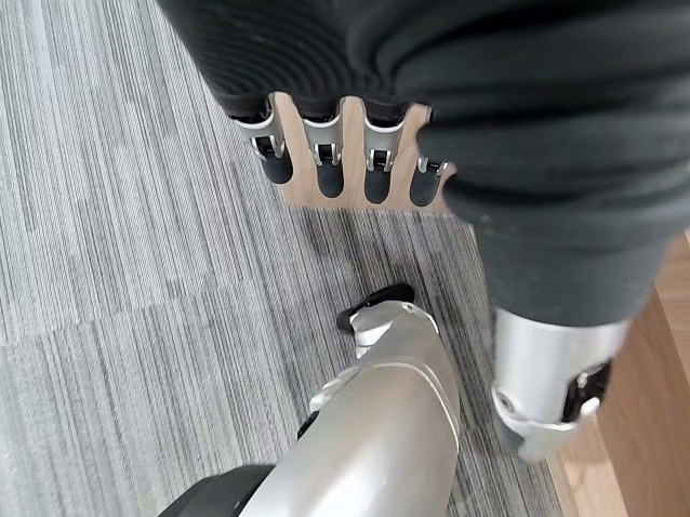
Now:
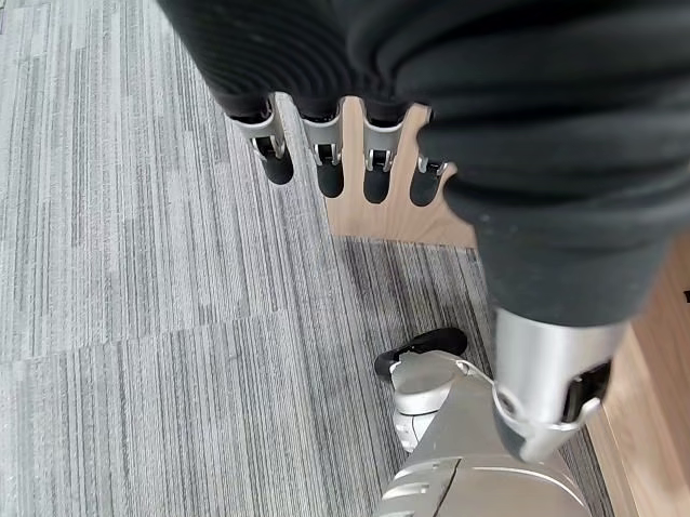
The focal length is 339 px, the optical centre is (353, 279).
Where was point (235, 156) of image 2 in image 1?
[182, 127]
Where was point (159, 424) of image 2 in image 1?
[144, 391]
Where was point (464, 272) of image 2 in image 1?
[411, 232]
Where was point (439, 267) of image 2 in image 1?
[389, 230]
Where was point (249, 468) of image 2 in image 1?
[232, 419]
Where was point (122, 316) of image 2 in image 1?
[91, 296]
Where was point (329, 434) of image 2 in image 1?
[301, 383]
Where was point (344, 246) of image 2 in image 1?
[301, 215]
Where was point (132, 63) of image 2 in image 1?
[58, 28]
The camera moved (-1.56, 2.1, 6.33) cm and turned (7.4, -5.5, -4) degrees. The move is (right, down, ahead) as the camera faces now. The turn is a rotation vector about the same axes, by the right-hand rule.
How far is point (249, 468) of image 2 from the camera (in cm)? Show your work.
In image 1: (232, 419)
Lens distortion: small
Without the rotation = (232, 419) rotated by (-7.4, 5.5, 4) degrees = (250, 460)
Disparity in y = 460 - 468 = -8 px, too small to triangulate
Depth by eye ~ 59.4 cm
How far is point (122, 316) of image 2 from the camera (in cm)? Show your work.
In image 1: (91, 296)
Lens distortion: small
Without the rotation = (91, 296) rotated by (-7.4, 5.5, 4) degrees = (135, 321)
Disparity in x = 135 - 122 = 13 px
Pixels from centre = 135 - 353 = -218 px
Depth = (focal length * move right - pixels from centre * move ahead) / disparity = (339 * (-1.56) - (-218) * 6.33) / 13 = (-528.84 - (-1379.94)) / 13 = 851.1 / 13 = 65.5 cm
